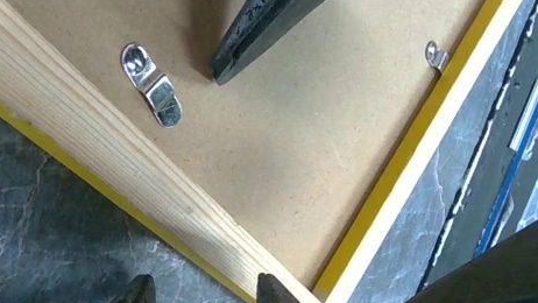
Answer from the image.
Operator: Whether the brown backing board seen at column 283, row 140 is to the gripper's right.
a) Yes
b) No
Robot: a
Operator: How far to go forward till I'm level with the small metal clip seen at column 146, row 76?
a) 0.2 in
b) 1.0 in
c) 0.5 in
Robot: b
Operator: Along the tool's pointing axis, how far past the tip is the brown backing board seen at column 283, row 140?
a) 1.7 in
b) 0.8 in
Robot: a
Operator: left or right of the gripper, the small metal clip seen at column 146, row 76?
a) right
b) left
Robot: b
